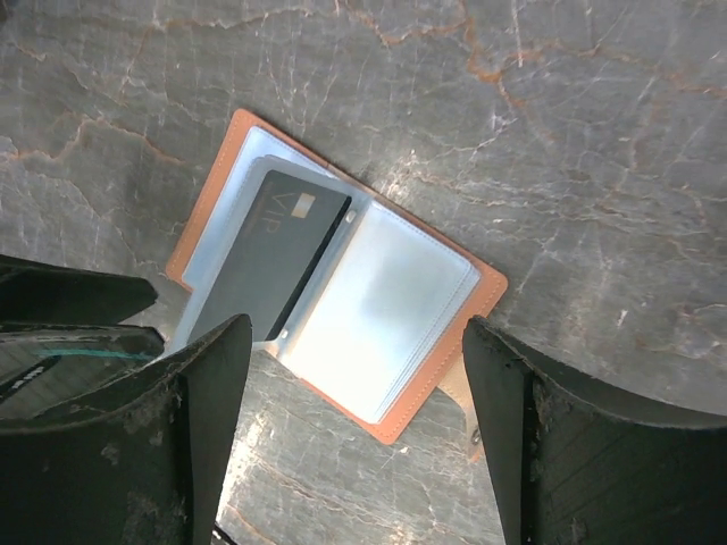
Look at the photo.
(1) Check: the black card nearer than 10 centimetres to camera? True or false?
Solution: False.
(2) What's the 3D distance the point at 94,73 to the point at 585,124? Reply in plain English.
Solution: Somewhere around 27.1 centimetres.
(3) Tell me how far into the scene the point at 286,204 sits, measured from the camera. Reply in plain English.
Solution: Maybe 18.5 centimetres.
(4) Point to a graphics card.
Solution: The camera can't see the graphics card from here.
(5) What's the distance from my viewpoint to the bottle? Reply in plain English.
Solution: I can't tell, because I don't see any bottle.
